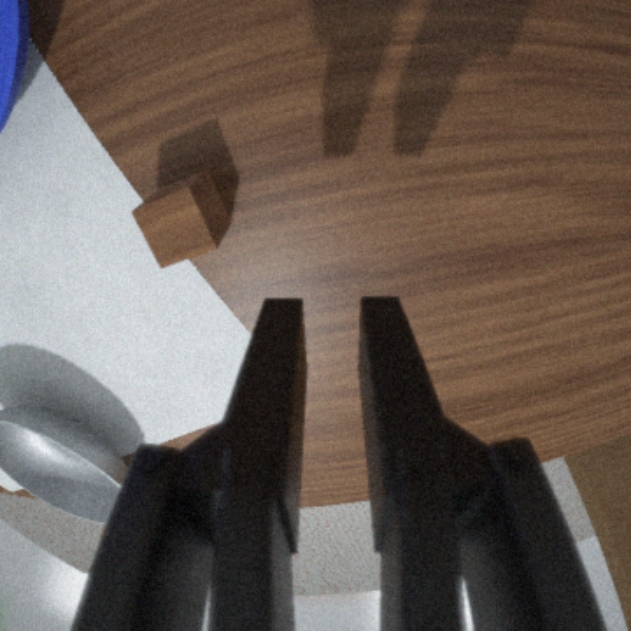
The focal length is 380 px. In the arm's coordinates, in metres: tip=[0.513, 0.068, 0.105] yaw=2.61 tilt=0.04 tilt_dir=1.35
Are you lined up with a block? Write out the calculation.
Block: pixel (183, 219)
Spot straight below the gripper: (328, 242)
Gap right in the image ≈ -0.048 m
Gap up in the image ≈ 0.020 m
Image right, in the arm's axes = (cos(yaw), sin(yaw)) = (cos(2.61), sin(2.61)) = (-0.862, 0.507)
Image up, in the arm's axes = (-sin(yaw), cos(yaw)) = (-0.507, -0.862)
Move = gap right * image right + gap up * image up = -0.048 * (-0.862, 0.507) + 0.020 * (-0.507, -0.862) = (0.031, -0.042) m
Goal = tip + move = (0.513, 0.068) + (0.031, -0.042) = (0.544, 0.026) m
Length of the move = sqrt(0.031^2 + (-0.042)^2) = 0.052 m
Lined up (within 0.02 m)? 0.052 >= 0.02, so no
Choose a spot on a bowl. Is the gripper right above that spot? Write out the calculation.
Bowl: pixel (55, 463)
Spot straight below the gripper: (328, 242)
Gap right in the image ≈ -0.223 m
Gap up in the image ≈ -0.168 m
Image right, in the arm's axes = (cos(yaw), sin(yaw)) = (cos(2.61), sin(2.61)) = (-0.862, 0.507)
Image up, in the arm's axes = (-sin(yaw), cos(yaw)) = (-0.507, -0.862)
Move = gap right * image right + gap up * image up = -0.223 * (-0.862, 0.507) + (-0.168) * (-0.507, -0.862) = (0.277, 0.032) m
Goal = tip + move = (0.513, 0.068) + (0.277, 0.032) = (0.790, 0.100) m
Length of the move = sqrt(0.277^2 + 0.032^2) = 0.279 m
Lined up (within 0.02 m)? 0.279 >= 0.02, so no
